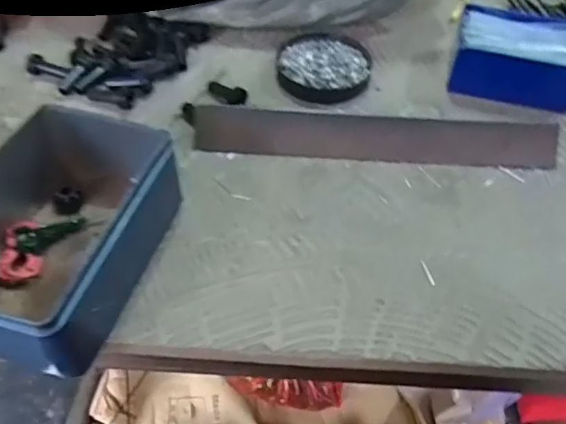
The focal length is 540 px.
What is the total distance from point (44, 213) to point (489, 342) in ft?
0.990

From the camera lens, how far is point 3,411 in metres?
1.096

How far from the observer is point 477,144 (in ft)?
1.360

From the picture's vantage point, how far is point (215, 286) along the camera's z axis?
342 millimetres

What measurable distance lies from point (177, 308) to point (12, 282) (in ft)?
0.341

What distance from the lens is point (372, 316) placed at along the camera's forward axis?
0.329 m

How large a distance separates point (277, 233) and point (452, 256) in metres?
0.121

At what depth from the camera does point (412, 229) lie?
0.376 m

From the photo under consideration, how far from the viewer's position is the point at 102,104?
17.88 inches

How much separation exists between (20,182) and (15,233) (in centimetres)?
3.4

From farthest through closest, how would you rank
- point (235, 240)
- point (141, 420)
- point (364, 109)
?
point (141, 420) > point (364, 109) > point (235, 240)

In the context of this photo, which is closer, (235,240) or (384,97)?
(235,240)

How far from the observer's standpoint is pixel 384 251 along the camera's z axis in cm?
36.3

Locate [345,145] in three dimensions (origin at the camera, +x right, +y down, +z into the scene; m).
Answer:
(0.050, -0.053, 0.422)

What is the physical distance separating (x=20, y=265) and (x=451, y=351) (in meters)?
0.267

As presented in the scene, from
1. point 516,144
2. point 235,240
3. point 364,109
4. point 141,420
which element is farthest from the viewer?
point 141,420

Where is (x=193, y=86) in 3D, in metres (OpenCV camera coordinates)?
(-0.077, -0.109, 0.471)

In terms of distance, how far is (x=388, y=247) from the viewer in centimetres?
36.5

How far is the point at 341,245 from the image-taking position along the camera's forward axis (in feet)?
1.194

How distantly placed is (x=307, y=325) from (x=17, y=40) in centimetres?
38.8

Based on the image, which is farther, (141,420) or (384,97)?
(141,420)

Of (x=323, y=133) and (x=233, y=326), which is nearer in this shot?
(x=233, y=326)

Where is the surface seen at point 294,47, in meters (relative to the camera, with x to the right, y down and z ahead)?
(0.011, -0.153, 0.499)
